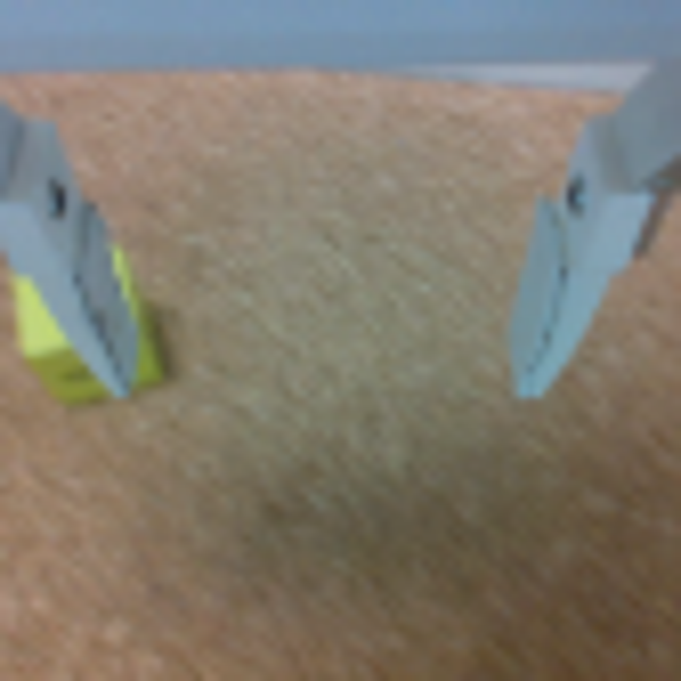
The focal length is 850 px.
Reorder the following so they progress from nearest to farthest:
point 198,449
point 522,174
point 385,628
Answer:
1. point 385,628
2. point 198,449
3. point 522,174

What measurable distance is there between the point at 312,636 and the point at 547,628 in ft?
0.218

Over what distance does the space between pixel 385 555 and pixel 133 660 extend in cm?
7.7

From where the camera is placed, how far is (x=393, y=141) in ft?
1.147

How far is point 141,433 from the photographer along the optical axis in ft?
0.920

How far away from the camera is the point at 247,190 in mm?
338

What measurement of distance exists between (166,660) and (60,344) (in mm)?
96

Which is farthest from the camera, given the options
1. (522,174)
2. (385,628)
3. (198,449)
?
(522,174)

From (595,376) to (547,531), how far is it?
5.9 cm

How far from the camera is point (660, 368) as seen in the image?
0.288m

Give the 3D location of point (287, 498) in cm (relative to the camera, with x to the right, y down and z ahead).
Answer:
(-1.9, 4.9, 26.6)

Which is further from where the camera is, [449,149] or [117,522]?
[449,149]

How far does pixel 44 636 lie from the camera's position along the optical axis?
0.246 m

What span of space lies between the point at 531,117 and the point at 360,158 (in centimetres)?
7.4

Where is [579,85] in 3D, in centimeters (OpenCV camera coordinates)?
(9.8, -10.9, 36.5)

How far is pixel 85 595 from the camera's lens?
252mm

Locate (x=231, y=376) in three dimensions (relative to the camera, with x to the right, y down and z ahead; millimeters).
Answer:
(-40, 12, 291)

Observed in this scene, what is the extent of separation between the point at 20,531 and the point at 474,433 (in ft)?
0.474

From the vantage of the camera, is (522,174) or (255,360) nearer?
(255,360)

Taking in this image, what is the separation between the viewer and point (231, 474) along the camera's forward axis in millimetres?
271

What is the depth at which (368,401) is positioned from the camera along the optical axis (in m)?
0.284

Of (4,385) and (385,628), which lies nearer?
(385,628)

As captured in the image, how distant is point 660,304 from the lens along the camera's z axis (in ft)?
0.991
